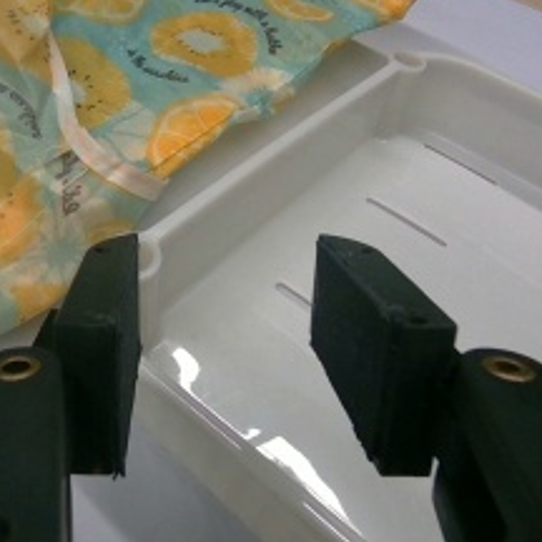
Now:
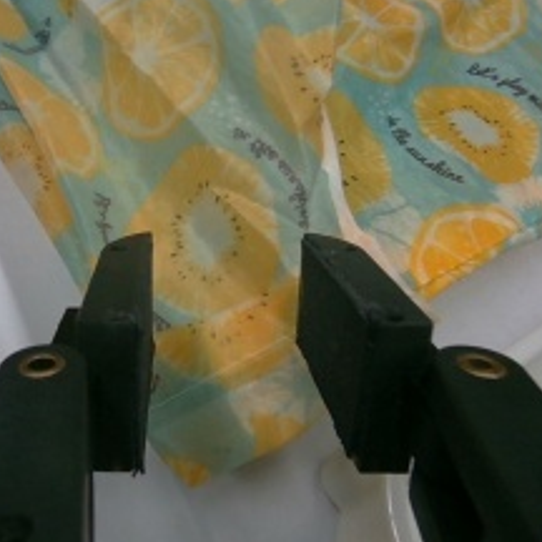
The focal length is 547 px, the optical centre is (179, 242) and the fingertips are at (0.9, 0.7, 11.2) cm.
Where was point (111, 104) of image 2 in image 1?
out of view
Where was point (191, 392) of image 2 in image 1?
out of view
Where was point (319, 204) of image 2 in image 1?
[48, 117]
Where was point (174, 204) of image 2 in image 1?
out of view
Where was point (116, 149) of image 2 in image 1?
out of view
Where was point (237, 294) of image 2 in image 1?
out of view
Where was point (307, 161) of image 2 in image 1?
[31, 86]
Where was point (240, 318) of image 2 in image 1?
out of view
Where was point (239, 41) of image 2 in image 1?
out of view
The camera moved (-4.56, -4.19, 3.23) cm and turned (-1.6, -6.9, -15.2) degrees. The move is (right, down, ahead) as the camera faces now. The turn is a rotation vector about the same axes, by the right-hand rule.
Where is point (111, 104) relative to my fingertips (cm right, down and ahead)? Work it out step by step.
Match in image 1: out of view, so can't triangulate
Depth ≈ 17.3 cm
Right of the camera = (x - centre x) · depth / focal length = (111 - 179) · 17.3 / 547 = -2.2 cm
Down from the camera = (y - centre y) · depth / focal length = (104 - 242) · 17.3 / 547 = -4.4 cm
Offset = (right, down, depth) - fingertips = (-2.2, -4.4, 17.3) - (0.9, 0.7, 11.2) = (-3.1, -5.1, 6.1) cm
Between the fingers? no
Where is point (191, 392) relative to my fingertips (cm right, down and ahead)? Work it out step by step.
Match in image 1: out of view, so can't triangulate
Depth ≈ 12.2 cm
Right of the camera = (x - centre x) · depth / focal length = (191 - 179) · 12.2 / 547 = 0.3 cm
Down from the camera = (y - centre y) · depth / focal length = (392 - 242) · 12.2 / 547 = 3.3 cm
Offset = (right, down, depth) - fingertips = (0.3, 3.3, 12.2) - (0.9, 0.7, 11.2) = (-0.6, 2.6, 1.0) cm
Between the fingers? no
